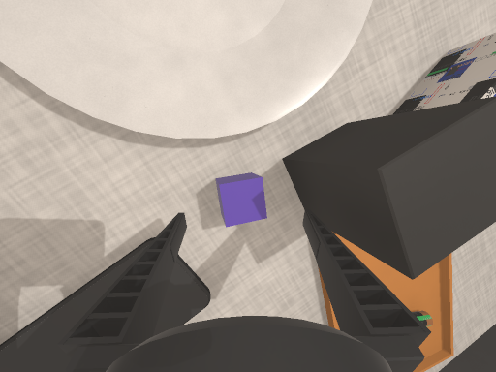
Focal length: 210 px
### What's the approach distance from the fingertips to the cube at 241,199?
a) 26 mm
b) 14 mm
b)

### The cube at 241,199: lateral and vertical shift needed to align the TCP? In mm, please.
2 mm left, then 4 mm up

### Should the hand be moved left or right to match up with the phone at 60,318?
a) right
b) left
b)

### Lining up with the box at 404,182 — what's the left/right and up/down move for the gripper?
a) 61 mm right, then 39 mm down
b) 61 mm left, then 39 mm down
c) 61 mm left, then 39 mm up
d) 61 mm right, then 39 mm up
d)

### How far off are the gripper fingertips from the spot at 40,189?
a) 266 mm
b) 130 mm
b)

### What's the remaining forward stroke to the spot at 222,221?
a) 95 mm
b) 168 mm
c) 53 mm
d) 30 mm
d)

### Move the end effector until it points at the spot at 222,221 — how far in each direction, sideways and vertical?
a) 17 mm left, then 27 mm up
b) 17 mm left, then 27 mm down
b)

